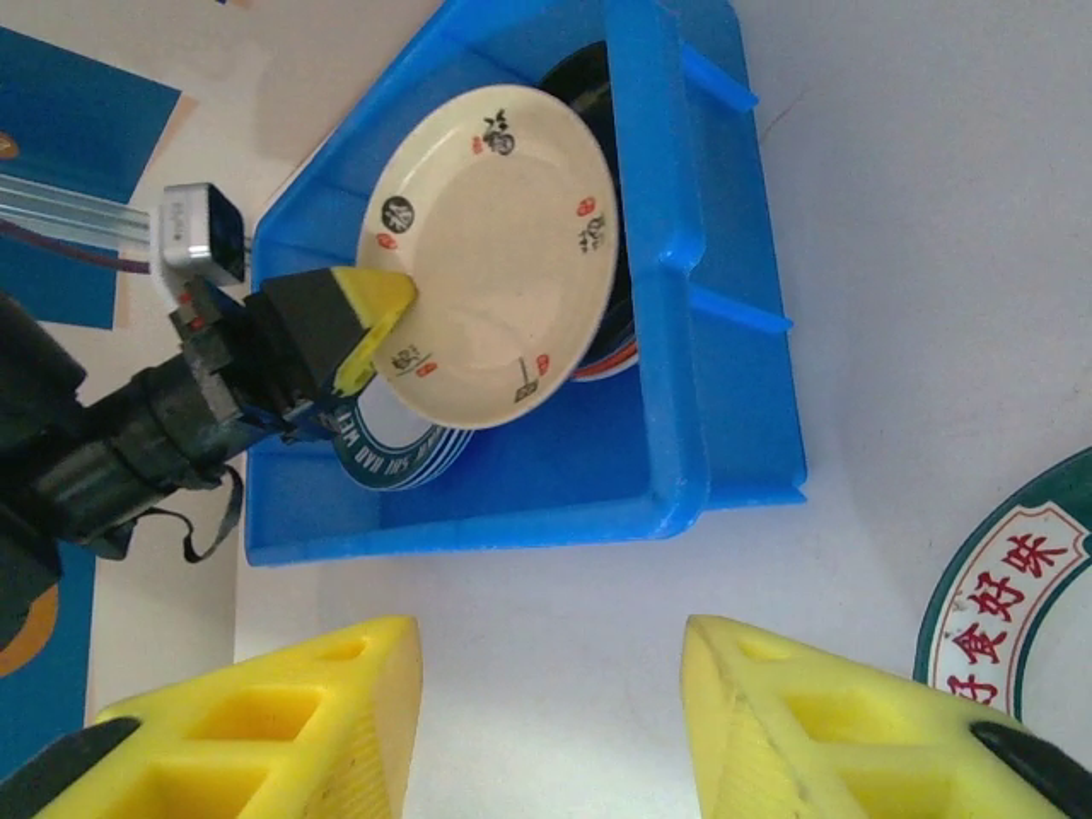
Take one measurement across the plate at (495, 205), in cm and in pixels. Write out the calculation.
True size: about 14.8 cm
Edge pixels: (464, 94), (518, 415)
Size in the image = sqrt((518 - 464)^2 + (415 - 94)^2) = 326 px
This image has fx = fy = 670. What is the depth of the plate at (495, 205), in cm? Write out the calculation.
Depth = focal length * true size / size in the image = 670 * 14.8 / 326 = 30.4 cm
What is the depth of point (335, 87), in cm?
59.1
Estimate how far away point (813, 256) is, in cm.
25.7
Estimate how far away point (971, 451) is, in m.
0.210
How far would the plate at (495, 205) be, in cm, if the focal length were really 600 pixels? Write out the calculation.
Depth = focal length * true size / size in the image = 600 * 14.8 / 326 = 27.2 cm
